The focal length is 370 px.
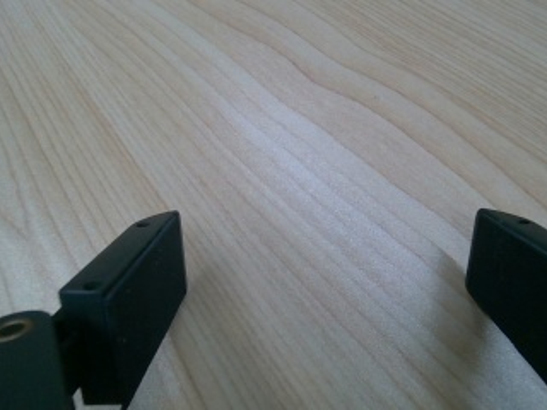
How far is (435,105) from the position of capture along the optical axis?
5.23 inches

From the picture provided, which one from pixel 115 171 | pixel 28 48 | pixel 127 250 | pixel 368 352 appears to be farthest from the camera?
pixel 28 48

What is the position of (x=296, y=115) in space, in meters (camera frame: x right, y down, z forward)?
(0.008, -0.032, 0.133)

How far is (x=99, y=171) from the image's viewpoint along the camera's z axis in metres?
0.124

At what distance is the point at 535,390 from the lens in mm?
88

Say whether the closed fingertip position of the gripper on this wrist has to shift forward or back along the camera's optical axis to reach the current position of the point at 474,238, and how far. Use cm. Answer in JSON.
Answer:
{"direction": "back", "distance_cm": 2.5}

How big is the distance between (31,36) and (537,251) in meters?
0.192

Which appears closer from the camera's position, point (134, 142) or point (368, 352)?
point (368, 352)

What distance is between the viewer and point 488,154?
4.78 inches

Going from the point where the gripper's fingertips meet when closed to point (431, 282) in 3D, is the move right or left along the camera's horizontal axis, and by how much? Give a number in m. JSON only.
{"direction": "right", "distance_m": 0.030}

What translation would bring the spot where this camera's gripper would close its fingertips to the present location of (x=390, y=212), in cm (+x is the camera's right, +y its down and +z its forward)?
(2.1, -0.6, 0.1)

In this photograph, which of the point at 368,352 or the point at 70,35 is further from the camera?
the point at 70,35

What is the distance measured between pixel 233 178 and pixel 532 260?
8.4 cm

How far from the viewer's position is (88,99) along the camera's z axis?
13.9 cm

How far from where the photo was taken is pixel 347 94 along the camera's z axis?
0.137 m

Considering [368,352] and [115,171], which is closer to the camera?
[368,352]

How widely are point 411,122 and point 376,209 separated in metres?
0.039

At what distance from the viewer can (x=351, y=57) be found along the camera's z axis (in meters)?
0.146

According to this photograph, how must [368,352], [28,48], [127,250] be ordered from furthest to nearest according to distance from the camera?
[28,48] > [368,352] > [127,250]

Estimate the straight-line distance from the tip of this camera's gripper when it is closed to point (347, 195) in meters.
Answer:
0.015

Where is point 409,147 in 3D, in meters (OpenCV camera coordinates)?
(0.046, -0.019, 0.124)

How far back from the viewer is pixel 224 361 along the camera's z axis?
0.095 m

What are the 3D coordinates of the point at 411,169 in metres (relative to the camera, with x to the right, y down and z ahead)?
(0.045, -0.012, 0.120)

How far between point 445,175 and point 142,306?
0.322ft

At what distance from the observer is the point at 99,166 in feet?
0.410

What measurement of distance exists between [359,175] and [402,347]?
0.054 m
